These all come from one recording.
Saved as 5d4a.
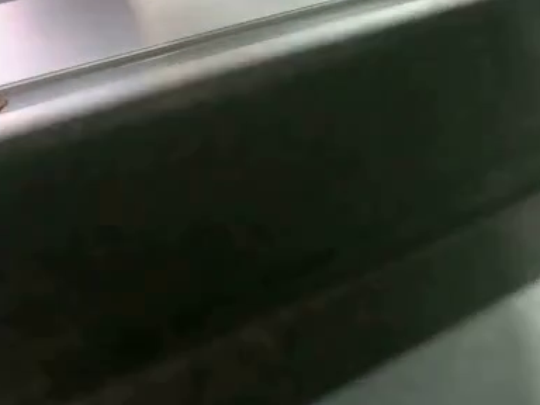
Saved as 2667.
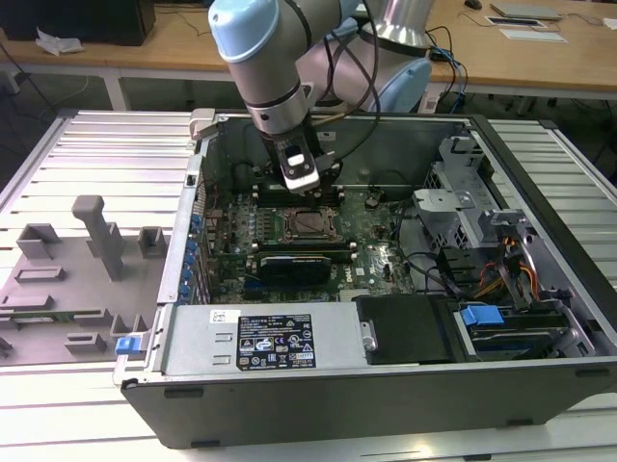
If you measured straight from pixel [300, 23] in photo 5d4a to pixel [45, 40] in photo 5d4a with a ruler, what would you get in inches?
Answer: Approximately 4.0 in.
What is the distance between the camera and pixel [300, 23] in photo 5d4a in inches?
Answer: Approximately 9.3 in.
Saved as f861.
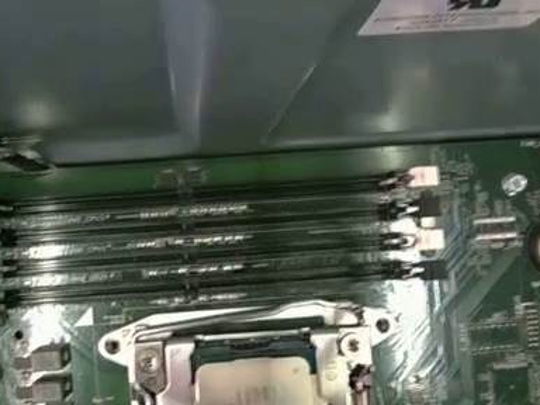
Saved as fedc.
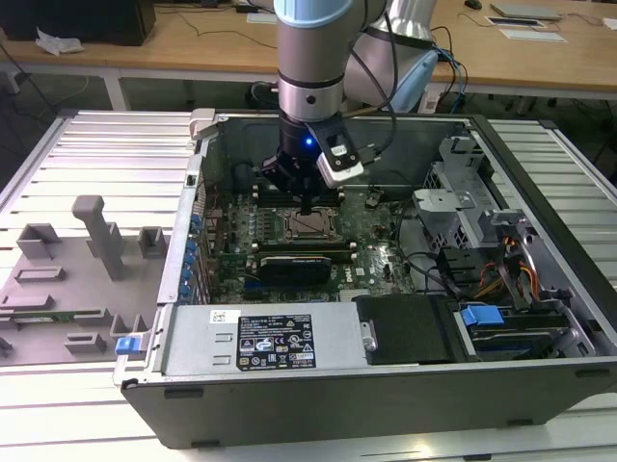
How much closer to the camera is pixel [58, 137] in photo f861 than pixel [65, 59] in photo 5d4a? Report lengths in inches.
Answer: 1.1 in.
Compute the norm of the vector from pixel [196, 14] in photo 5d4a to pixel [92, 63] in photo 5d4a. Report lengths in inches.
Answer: Approximately 1.8 in.
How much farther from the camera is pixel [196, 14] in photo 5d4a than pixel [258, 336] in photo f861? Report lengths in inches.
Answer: 1.2 in.
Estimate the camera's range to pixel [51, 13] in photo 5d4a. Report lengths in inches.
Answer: Approximately 7.8 in.
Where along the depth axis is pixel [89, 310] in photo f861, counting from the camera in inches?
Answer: Approximately 7.3 in.
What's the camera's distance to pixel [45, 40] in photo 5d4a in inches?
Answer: Approximately 7.7 in.
